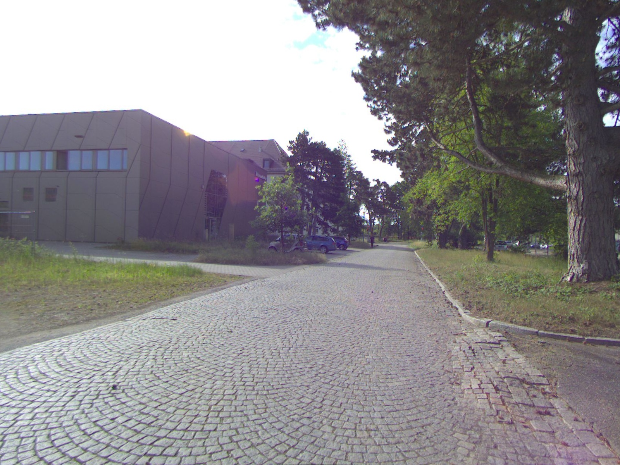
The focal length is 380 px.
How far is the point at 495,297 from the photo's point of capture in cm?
802

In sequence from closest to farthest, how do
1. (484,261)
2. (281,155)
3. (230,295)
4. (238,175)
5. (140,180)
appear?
(230,295) < (484,261) < (140,180) < (238,175) < (281,155)

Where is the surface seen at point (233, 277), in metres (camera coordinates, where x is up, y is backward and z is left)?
(-1.37, -12.19, 2.44)

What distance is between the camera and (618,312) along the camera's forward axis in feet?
20.9

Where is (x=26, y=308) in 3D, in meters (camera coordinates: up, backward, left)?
(-1.30, -6.93, 5.08)

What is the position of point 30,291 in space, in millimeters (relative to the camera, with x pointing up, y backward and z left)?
(-1235, -8412, 6078)

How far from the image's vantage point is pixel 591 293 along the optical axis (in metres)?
7.45

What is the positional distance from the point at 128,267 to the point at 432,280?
33.7 ft

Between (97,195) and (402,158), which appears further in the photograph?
(97,195)

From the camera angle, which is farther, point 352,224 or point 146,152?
point 352,224

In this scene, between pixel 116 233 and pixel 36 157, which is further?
pixel 36 157

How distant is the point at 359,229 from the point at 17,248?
143 ft

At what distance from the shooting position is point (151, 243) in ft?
79.9

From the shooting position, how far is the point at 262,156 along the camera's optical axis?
69056mm

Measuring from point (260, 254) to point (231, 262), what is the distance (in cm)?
181

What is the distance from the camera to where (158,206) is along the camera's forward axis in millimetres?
32010

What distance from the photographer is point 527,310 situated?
664cm

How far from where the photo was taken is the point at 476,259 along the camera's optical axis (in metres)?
18.3

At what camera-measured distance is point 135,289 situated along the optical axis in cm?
923

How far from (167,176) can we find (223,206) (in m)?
10.5

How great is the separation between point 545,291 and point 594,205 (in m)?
2.54

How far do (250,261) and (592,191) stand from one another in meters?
13.6

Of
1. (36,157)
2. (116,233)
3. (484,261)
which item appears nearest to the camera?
(484,261)
